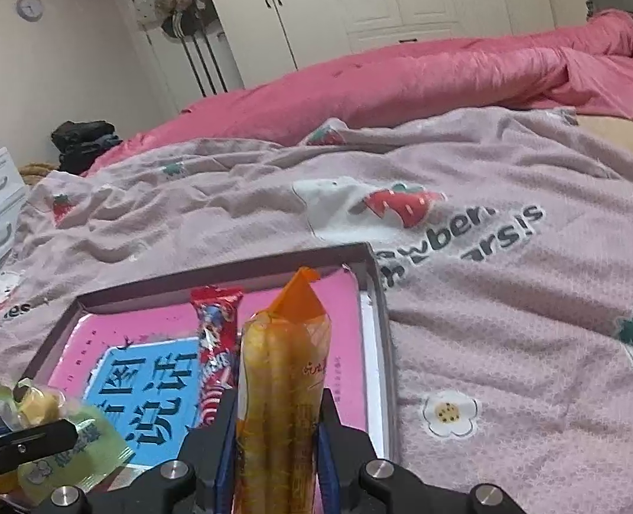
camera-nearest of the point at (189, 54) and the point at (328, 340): The point at (328, 340)
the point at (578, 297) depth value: 0.187 m
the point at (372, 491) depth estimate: 0.069 m
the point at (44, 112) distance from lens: 1.675 m
